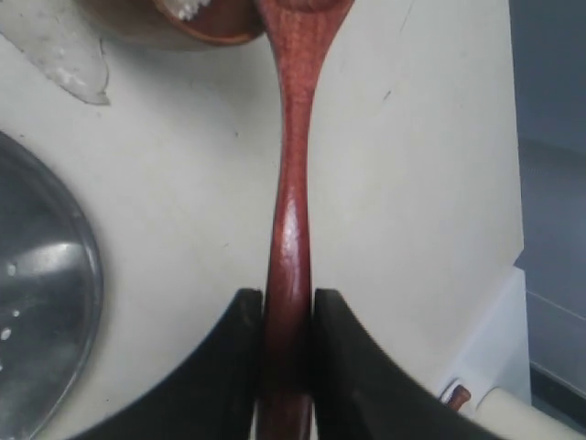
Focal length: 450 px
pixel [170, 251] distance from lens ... 0.26 meters.
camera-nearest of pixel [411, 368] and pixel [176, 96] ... Pixel [176, 96].
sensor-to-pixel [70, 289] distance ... 0.22 meters.
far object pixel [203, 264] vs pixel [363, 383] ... Pixel [203, 264].
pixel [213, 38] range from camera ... 0.15 meters.
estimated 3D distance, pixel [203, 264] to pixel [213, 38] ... 0.16 meters.
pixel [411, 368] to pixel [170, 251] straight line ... 0.40 meters.
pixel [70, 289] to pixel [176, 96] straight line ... 0.11 meters.
